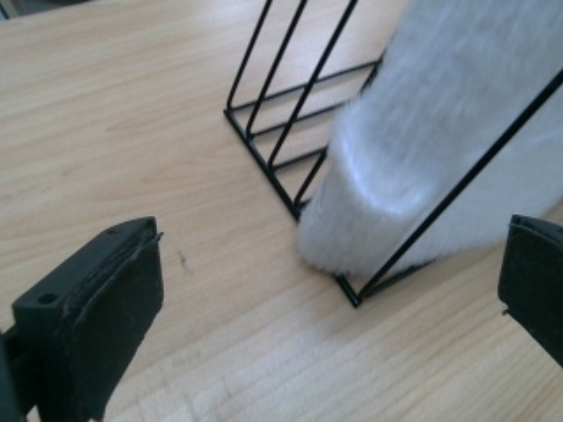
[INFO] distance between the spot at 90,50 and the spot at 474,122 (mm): 305
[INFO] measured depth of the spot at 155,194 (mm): 226
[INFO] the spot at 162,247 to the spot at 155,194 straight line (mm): 37
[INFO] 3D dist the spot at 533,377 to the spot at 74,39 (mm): 392
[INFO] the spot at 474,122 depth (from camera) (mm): 128
